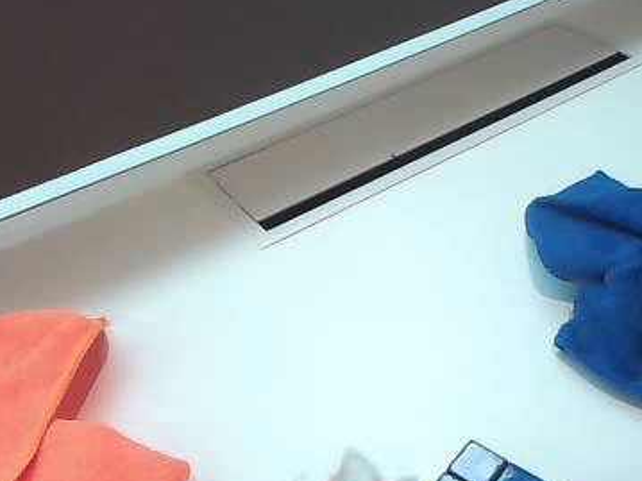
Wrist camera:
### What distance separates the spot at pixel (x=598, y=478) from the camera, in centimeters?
38.0 cm

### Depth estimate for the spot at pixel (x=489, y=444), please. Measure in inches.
15.9 in

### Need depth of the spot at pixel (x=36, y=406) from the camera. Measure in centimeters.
42.4 cm

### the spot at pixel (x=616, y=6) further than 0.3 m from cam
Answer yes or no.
Yes

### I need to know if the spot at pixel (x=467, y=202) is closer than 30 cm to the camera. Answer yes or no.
No

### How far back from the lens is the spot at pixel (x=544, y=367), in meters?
0.437 m

